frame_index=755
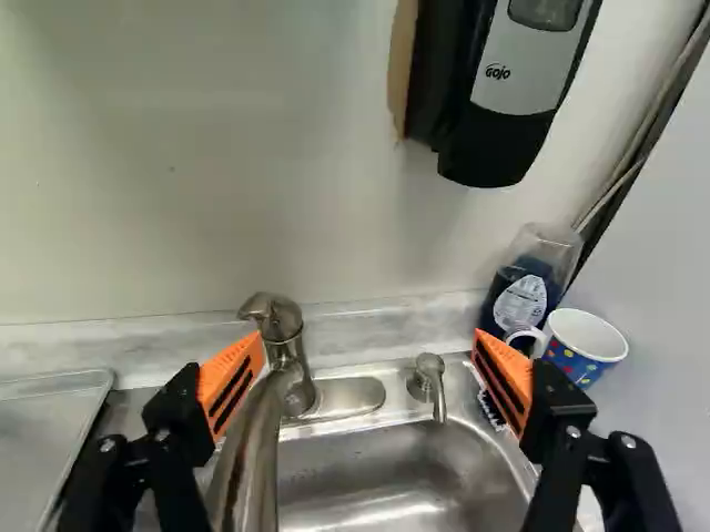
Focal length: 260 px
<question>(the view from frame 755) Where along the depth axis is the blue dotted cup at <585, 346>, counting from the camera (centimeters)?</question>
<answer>32.3</answer>
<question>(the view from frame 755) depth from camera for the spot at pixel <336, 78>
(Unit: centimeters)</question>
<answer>25.4</answer>
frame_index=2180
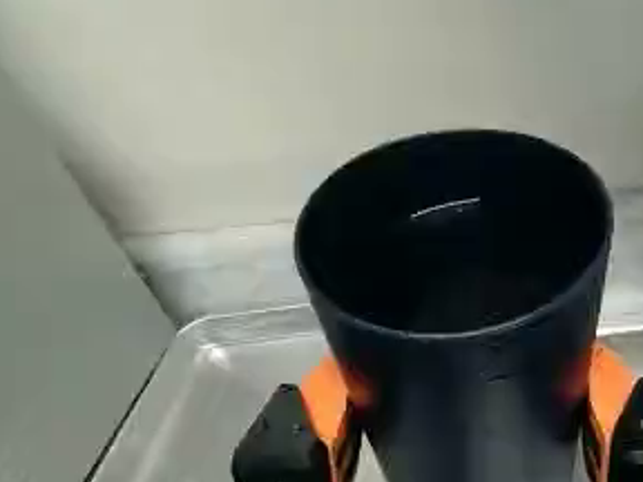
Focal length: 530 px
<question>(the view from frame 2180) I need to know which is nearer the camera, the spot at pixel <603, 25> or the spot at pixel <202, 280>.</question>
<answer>spot at pixel <603, 25></answer>
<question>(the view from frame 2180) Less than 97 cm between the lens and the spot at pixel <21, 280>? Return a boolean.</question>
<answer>True</answer>
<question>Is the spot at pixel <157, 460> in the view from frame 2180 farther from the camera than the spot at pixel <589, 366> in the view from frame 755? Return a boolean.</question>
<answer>True</answer>
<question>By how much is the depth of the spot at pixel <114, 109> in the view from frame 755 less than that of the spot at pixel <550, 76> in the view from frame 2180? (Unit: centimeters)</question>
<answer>13.5</answer>
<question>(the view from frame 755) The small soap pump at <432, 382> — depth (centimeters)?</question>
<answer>35.3</answer>
